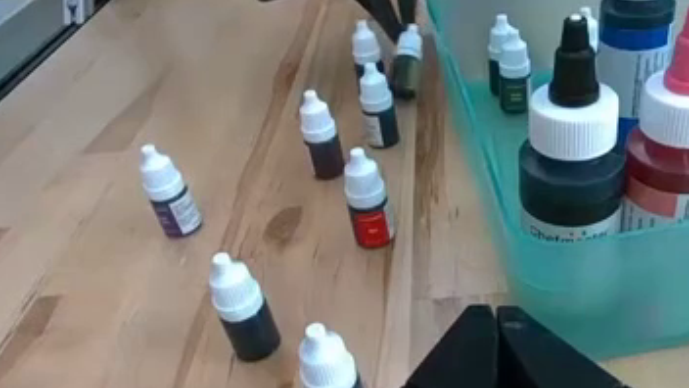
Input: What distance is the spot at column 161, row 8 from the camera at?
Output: ~0.637 metres
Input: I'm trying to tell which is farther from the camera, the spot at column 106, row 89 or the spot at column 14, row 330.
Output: the spot at column 106, row 89
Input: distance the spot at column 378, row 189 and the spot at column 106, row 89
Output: ~0.300 metres
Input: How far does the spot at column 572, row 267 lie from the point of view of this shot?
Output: ~0.184 metres
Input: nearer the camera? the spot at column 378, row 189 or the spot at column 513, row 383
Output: the spot at column 513, row 383
